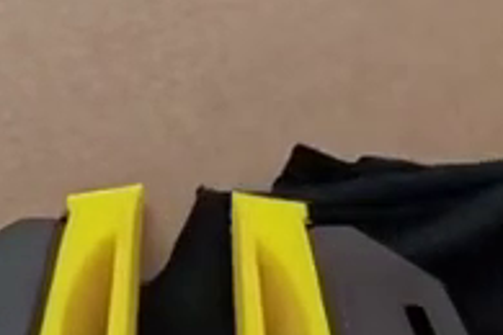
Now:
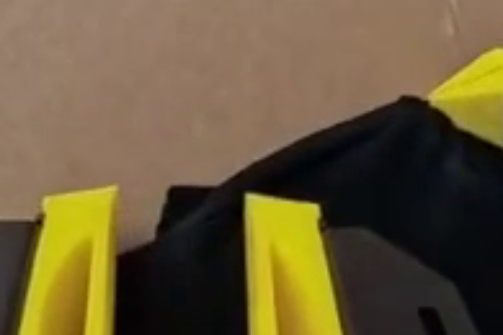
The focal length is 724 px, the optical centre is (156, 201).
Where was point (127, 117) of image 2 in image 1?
[279, 85]
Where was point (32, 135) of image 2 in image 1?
[191, 69]
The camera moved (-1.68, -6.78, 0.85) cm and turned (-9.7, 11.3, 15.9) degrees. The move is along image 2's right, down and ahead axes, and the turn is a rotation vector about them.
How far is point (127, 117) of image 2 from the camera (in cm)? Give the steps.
Same point in image 1: (279, 85)
Lens distortion: small
With the camera's turn undone = (279, 85) rotated by (9.7, -11.3, -15.9) degrees = (84, -53)
Parallax in y = -53 - 117 = -170 px
Pixels from centre = -53 - 201 = -254 px
Depth = (focal length * move down - pixels from centre * move ahead) / parallax = (724 * (-6.78) - (-254) * 0.85) / (-170) = (-4908.72 - (-215.9)) / (-170) = -4692.82 / (-170) = 27.6 cm
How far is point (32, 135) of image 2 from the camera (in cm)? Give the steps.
Same point in image 1: (191, 69)
Lens distortion: small
With the camera's turn undone = (191, 69) rotated by (9.7, -11.3, -15.9) degrees = (-11, -49)
Parallax in y = -49 - 135 = -184 px
Pixels from centre = -49 - 201 = -250 px
Depth = (focal length * move down - pixels from centre * move ahead) / parallax = (724 * (-6.78) - (-250) * 0.85) / (-184) = (-4908.72 - (-212.5)) / (-184) = -4696.22 / (-184) = 25.5 cm
